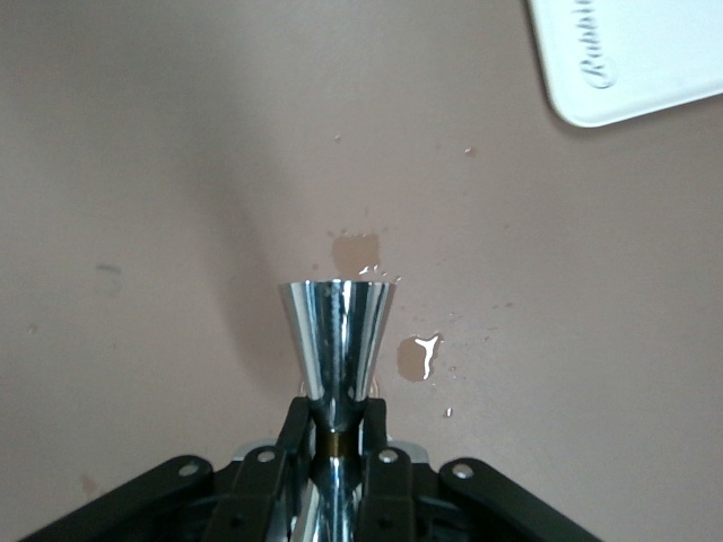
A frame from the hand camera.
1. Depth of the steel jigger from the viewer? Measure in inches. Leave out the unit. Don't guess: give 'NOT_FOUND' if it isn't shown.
5.4
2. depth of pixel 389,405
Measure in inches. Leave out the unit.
14.9
